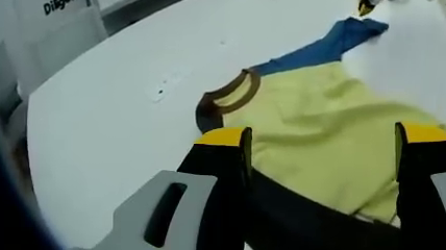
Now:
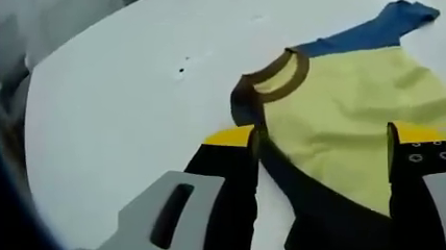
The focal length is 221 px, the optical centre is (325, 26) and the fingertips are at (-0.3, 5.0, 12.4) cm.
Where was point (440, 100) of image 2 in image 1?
[362, 107]
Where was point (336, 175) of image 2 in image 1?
[281, 174]
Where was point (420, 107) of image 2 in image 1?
[344, 113]
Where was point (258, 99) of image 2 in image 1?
[218, 111]
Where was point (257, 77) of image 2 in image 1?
[217, 94]
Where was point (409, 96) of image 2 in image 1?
[337, 104]
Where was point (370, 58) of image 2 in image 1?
[311, 74]
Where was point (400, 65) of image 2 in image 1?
[334, 78]
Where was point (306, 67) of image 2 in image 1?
[258, 84]
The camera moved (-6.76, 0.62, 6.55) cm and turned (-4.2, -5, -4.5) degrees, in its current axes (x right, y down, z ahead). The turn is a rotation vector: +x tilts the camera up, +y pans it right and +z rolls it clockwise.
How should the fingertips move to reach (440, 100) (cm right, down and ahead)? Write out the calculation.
Match in image 1: (362, 107)
Lens distortion: too large to triangulate
Depth ≈ 22.6 cm
Right of the camera ≈ 13.5 cm
Down from the camera ≈ 8.8 cm
From the fingertips = (right, down, depth) - fingertips = (13.5, 8.8, 22.6) - (-0.3, 5.0, 12.4) = (13.8, 3.8, 10.2) cm
Between the fingers? no
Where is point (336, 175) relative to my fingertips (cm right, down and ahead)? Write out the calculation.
Match in image 1: (281, 174)
Lens distortion: too large to triangulate
Depth ≈ 18.2 cm
Right of the camera ≈ 1.0 cm
Down from the camera ≈ 14.7 cm
From the fingertips = (right, down, depth) - fingertips = (1.0, 14.7, 18.2) - (-0.3, 5.0, 12.4) = (1.3, 9.7, 5.8) cm
Between the fingers? no
